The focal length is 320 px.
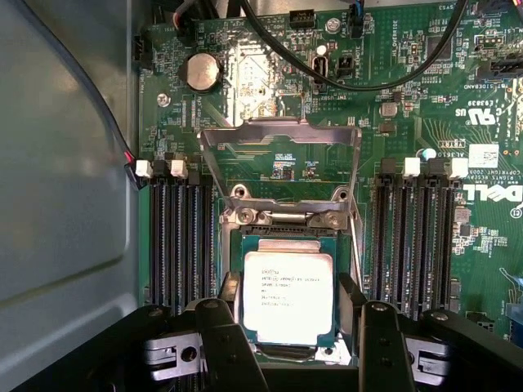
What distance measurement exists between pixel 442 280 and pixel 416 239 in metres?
0.024

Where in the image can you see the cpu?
(287, 298)

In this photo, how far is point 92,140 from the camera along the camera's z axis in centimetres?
15.8

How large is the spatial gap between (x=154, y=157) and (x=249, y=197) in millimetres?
67

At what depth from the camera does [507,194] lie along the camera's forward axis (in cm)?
15.7

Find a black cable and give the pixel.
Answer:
(319, 77)

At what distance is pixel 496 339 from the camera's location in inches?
3.40

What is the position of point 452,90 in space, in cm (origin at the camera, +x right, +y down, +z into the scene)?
(9.6, -5.5, 15.9)

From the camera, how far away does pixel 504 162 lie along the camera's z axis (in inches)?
6.16

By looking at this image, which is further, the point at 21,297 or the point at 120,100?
the point at 120,100

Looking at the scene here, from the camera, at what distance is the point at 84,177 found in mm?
153

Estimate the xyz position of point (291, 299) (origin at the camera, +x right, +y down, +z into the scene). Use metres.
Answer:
(0.013, 0.043, 0.139)

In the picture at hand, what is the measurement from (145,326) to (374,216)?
12.2 cm

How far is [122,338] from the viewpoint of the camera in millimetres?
87

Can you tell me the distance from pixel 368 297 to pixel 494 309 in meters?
0.062

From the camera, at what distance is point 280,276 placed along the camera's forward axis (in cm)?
14.0

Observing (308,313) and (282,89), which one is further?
(282,89)

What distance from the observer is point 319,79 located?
15.2cm

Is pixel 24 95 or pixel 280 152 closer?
pixel 24 95

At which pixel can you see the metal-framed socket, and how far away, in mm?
(245,216), 175 mm
